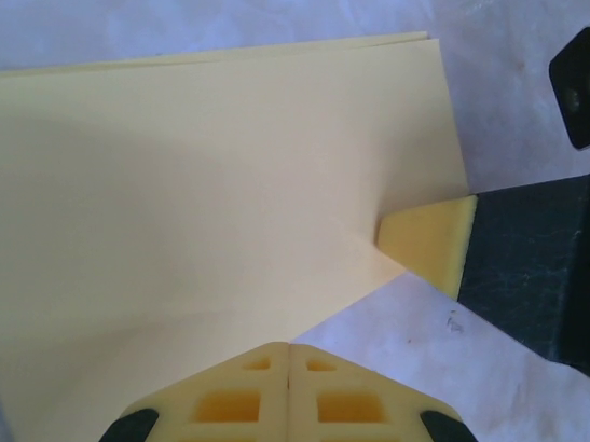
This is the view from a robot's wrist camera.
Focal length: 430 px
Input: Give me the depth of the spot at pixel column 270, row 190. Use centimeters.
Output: 14.1
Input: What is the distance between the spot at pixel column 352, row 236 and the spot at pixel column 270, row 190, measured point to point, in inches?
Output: 1.6
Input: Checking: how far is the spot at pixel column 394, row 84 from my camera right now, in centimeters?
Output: 17.7
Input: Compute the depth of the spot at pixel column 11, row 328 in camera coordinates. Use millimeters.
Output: 98
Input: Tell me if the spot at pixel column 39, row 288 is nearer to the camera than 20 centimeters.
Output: Yes.
